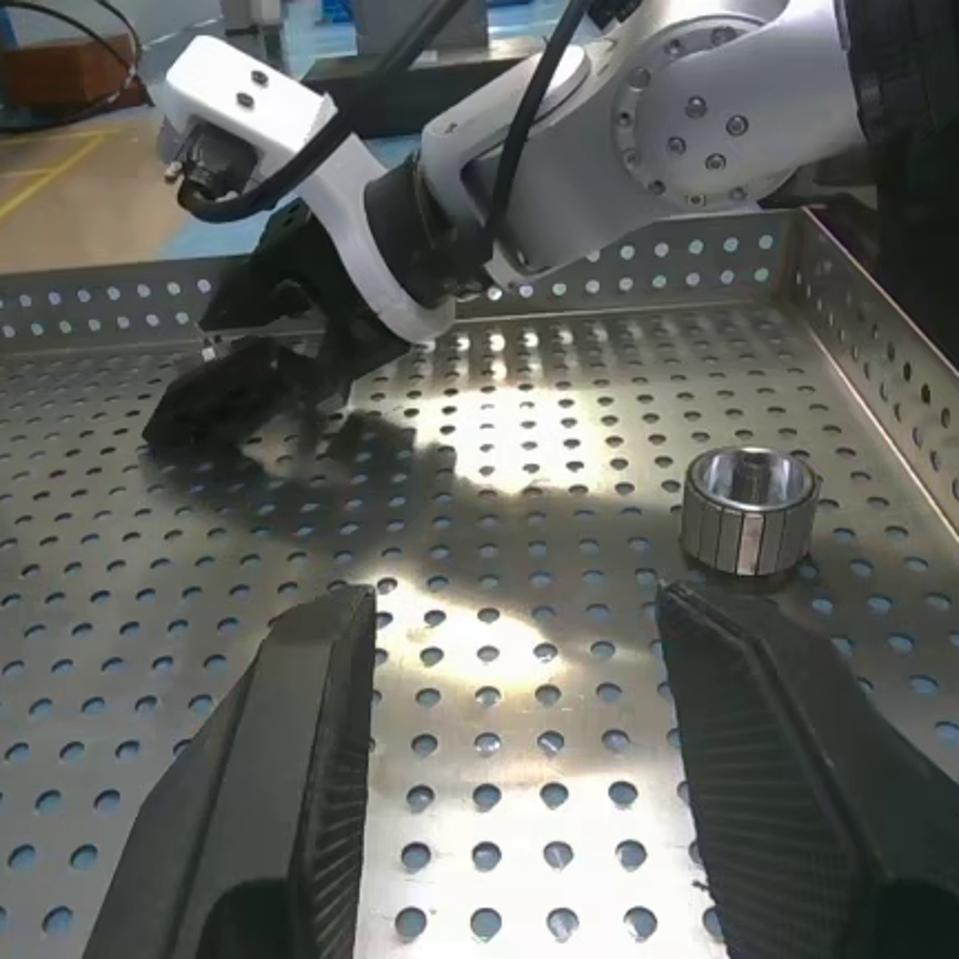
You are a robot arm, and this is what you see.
Could you tell me whether the faceted metal roller would fit into a gap 0.8 inches wide? -> no
